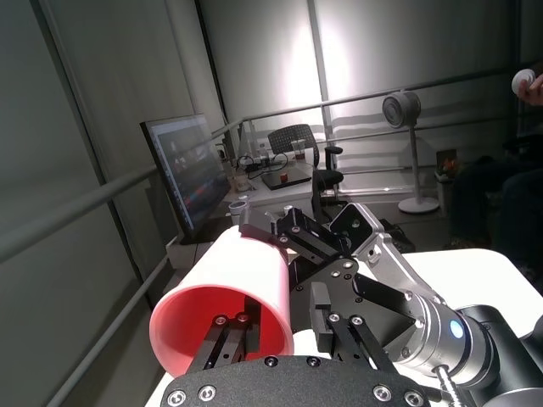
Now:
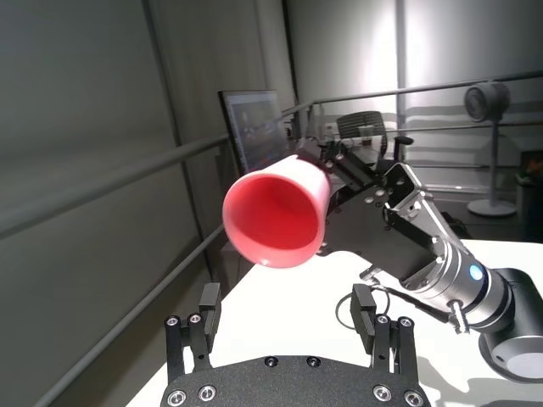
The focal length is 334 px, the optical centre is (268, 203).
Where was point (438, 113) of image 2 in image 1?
[361, 122]
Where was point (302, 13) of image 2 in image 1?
[222, 33]
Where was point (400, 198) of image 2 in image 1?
[358, 244]
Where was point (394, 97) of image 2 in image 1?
[319, 109]
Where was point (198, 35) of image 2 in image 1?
[113, 59]
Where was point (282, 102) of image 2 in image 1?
[211, 123]
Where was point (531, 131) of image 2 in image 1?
[441, 133]
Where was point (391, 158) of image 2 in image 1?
[324, 169]
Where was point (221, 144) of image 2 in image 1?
[150, 176]
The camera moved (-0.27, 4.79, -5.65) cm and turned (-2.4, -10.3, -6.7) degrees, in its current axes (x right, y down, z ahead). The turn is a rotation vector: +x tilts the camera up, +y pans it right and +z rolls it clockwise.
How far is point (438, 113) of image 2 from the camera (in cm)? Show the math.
Same point in image 1: (361, 122)
Lens distortion: small
Without the rotation = (361, 122) rotated by (2.4, 10.3, 6.7) degrees = (442, 117)
Parallax in x = 442 - 438 = 4 px, too small to triangulate
Estimated depth ≈ 286.7 cm
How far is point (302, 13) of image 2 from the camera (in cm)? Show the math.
Same point in image 1: (222, 33)
Lens distortion: small
Without the rotation = (222, 33) rotated by (2.4, 10.3, 6.7) degrees = (303, 15)
Parallax in y = 15 - 13 = 2 px, too small to triangulate
Estimated depth ≈ 305.5 cm
